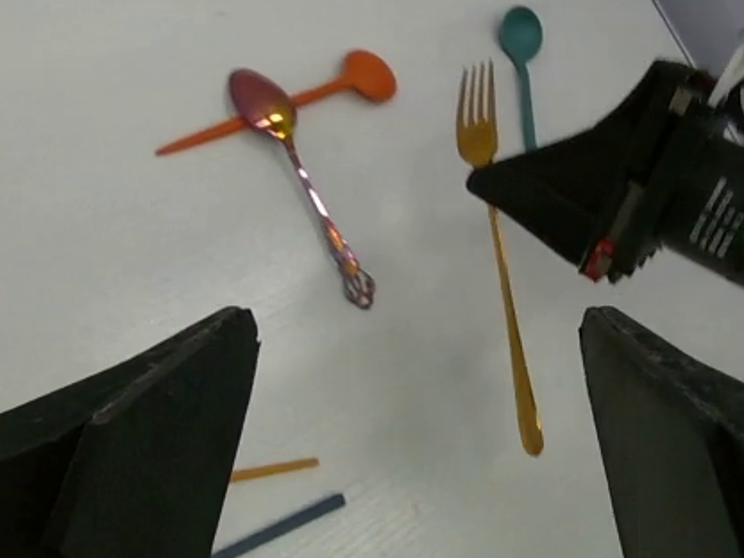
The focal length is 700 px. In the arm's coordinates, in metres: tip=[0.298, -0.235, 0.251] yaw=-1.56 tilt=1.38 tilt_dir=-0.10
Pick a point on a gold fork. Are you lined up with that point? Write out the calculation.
Gold fork: at (478, 142)
Spot straight below the gripper: (176, 468)
Error right in the picture ~ 0.103 m
Error up in the picture ~ 0.155 m
Picture right, in the arm's axes = (cos(yaw), sin(yaw)) = (cos(-1.56), sin(-1.56)) = (0.011, -1.000)
Picture up, in the arm's axes = (-sin(yaw), cos(yaw)) = (1.000, 0.011)
Move = error right * picture right + error up * picture up = 0.103 * (0.011, -1.000) + 0.155 * (1.000, 0.011) = (0.156, -0.101) m
New position = tip + move = (0.298, -0.235) + (0.156, -0.101) = (0.454, -0.336) m
Length of the move = sqrt(0.156**2 + (-0.101)**2) = 0.186 m
Lined up (within 0.02 m)? 0.186 >= 0.02, so no
